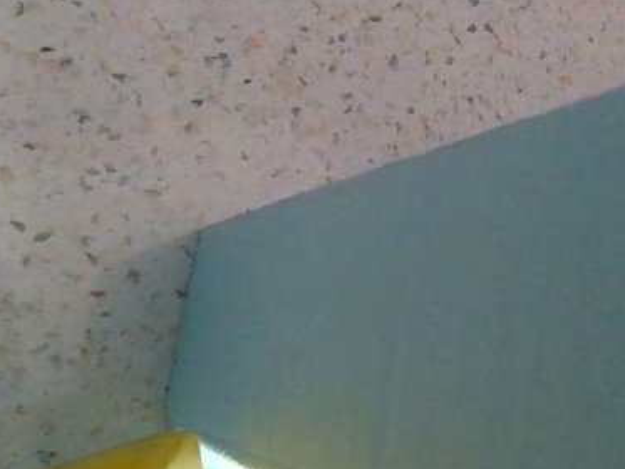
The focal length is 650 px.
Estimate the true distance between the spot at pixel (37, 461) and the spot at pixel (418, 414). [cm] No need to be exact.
8cm or so.
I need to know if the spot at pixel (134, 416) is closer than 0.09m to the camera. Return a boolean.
False
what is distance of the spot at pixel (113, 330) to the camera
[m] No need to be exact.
Maybe 0.12m.
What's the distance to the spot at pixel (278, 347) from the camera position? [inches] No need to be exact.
Around 4in.
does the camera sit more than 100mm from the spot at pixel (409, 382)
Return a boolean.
False
